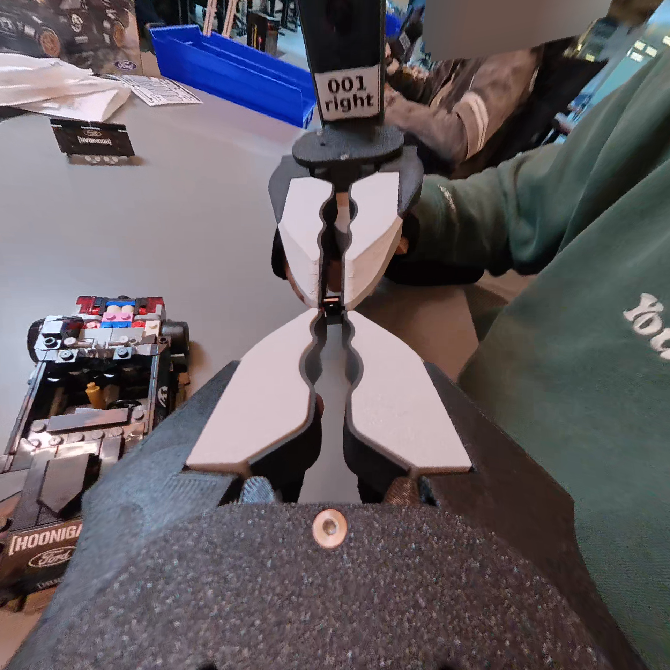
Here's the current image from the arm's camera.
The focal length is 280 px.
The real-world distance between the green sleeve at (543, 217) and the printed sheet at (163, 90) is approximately 608 millimeters.
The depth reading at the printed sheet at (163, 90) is 472 millimeters.
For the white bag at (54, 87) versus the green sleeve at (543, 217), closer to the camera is the green sleeve.
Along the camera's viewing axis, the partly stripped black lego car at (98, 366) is 156 millimeters out.
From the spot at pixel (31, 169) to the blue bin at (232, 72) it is 426 millimeters.
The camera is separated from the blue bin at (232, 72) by 527 millimeters.
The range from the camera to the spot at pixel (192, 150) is 389 millimeters.
